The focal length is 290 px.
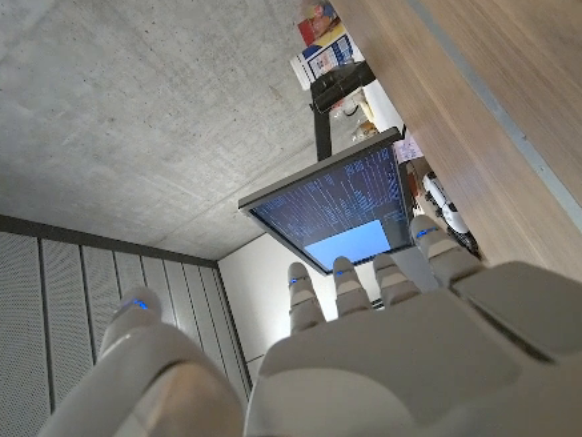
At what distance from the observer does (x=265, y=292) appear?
2.37 meters

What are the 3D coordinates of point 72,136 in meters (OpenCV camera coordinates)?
(-0.817, -0.278, 1.103)

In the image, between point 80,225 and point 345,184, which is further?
point 80,225

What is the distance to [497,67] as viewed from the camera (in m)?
0.23

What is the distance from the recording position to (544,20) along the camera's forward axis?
0.17m

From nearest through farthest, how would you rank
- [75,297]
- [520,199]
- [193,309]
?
[520,199], [75,297], [193,309]

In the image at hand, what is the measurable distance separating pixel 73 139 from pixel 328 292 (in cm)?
172.2

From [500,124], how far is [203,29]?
993 millimetres

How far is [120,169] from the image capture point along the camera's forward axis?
1.32 m

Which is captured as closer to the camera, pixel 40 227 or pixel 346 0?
pixel 346 0

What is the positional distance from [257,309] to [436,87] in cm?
221.2

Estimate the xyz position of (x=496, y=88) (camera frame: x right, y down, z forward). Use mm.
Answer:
(164, -95, 246)

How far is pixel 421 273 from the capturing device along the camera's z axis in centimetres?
148.0

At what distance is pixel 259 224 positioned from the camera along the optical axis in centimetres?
72.4

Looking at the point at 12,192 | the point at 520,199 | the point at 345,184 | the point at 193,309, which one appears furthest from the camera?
the point at 193,309

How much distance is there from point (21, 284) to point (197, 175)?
86.7 cm

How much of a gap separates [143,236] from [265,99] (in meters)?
1.12

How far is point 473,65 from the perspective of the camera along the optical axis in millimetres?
262

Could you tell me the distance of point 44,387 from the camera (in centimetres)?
111.2

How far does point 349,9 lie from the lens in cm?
54.8

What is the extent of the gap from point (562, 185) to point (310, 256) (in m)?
0.72

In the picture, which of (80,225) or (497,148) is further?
(80,225)

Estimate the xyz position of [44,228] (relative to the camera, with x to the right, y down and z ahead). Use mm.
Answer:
(-1206, 48, 1418)
